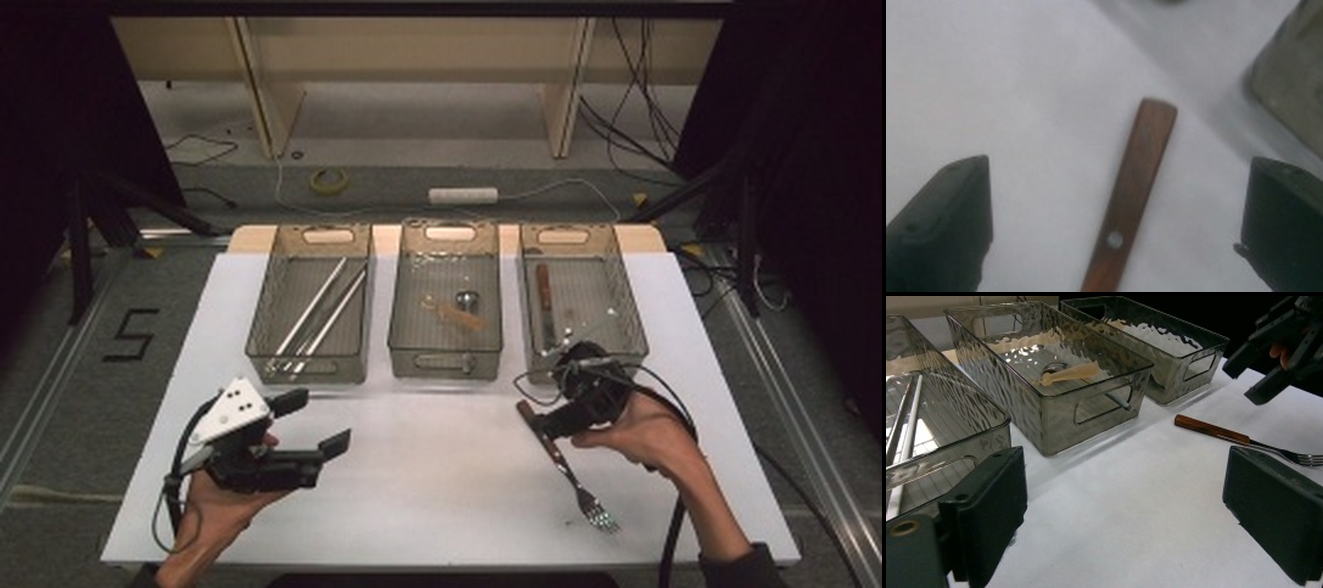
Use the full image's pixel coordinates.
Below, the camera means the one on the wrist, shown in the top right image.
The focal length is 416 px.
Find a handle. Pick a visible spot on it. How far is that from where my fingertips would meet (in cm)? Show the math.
Where the fingertips would meet: at (1112, 186), depth ≈ 11.2 cm
Handle: at (1127, 192), depth ≈ 17.3 cm
Forward = object depth − fingertip depth = 17.3 − 11.2 = 6.1 cm
Right of the fingertips ≈ 1.1 cm
Down from the fingertips ≈ 0.7 cm
Total distance = √(forward² + right² + down²) = √(6.1² + 1.1² + 0.7²) = 6.2 cm
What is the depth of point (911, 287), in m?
0.067
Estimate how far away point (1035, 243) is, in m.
0.176
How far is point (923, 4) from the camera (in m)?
0.201
